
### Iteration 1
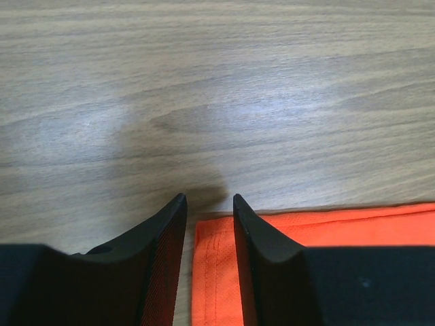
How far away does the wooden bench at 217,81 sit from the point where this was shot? It's about 14.4 cm away.
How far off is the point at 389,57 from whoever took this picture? Somewhere near 16.6 cm.

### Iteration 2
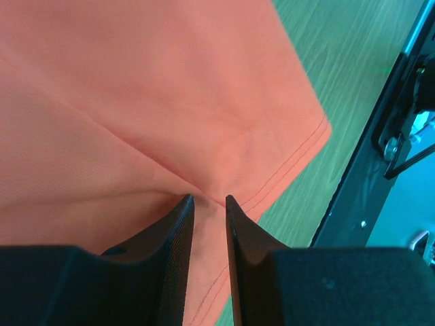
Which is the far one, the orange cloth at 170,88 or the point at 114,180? The orange cloth at 170,88 is further away.
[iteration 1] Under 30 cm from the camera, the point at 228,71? Yes
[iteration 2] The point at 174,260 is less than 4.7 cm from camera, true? No
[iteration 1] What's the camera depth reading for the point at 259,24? It's roughly 14.2 cm from the lens.
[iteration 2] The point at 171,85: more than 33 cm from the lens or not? No
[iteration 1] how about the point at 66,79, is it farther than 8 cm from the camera Yes
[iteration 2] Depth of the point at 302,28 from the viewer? Roughly 18.9 cm from the viewpoint.
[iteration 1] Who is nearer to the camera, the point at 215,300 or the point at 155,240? I'd say the point at 155,240.
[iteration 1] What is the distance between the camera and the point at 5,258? The point at 5,258 sits about 3.2 cm away.
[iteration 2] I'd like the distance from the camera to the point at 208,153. Somewhere near 15.8 cm.
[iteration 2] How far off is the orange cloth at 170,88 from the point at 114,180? Around 5.5 cm, point to point.
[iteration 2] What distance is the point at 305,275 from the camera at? I'd estimate 3.1 cm.
